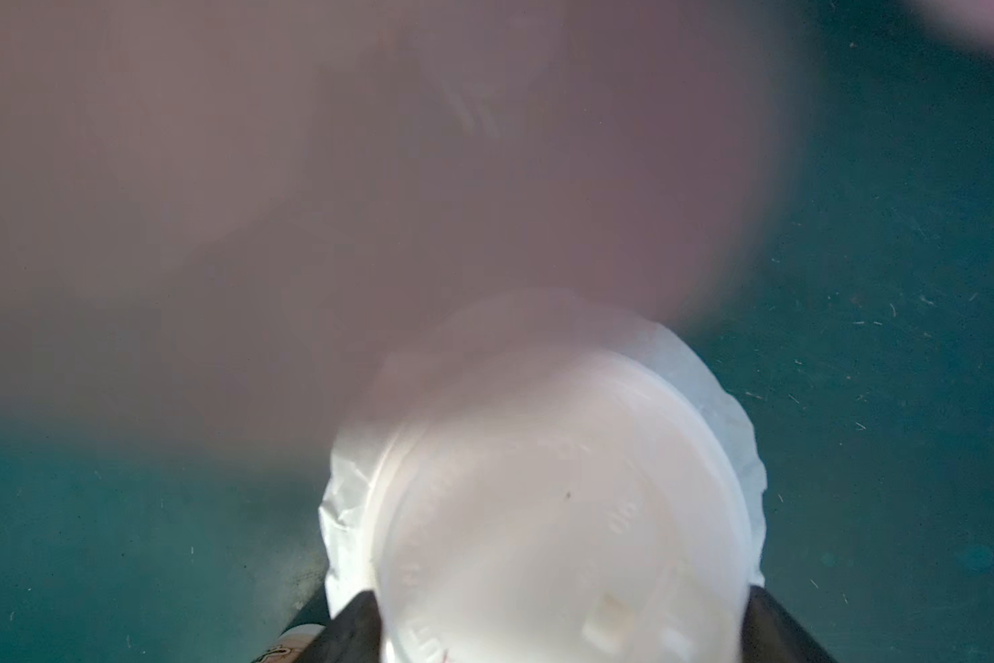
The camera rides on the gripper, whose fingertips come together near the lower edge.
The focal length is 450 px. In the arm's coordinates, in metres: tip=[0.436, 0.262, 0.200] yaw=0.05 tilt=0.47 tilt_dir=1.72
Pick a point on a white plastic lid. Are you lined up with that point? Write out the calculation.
White plastic lid: pixel (555, 505)
Going straight down, the gripper lands at: (549, 629)
Gap right in the picture: about 0.000 m
Gap up in the picture: about 0.026 m
Picture right, in the arm's axes = (cos(yaw), sin(yaw)) = (cos(0.05), sin(0.05)) = (0.999, 0.050)
Picture up, in the arm's axes = (-sin(yaw), cos(yaw)) = (-0.050, 0.999)
Move = gap right * picture right + gap up * picture up = 0.000 * (0.999, 0.050) + 0.026 * (-0.050, 0.999) = (-0.001, 0.026) m
Target = tip + move = (0.436, 0.262) + (-0.001, 0.026) = (0.435, 0.288) m
Distance to move = sqrt((-0.001)^2 + 0.026^2) = 0.026 m
Lined up (within 0.02 m)? 0.026 >= 0.02, so no
